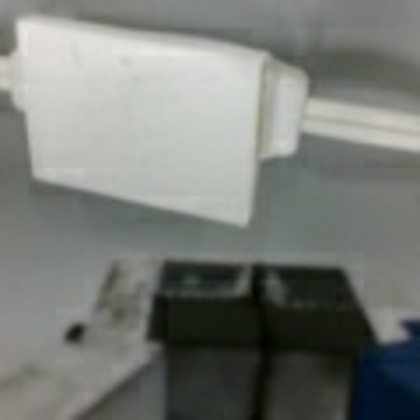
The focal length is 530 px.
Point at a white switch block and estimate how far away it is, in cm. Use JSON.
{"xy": [148, 124], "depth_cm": 9.2}
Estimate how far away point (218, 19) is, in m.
0.107
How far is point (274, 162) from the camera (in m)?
0.123
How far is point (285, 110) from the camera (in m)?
0.099
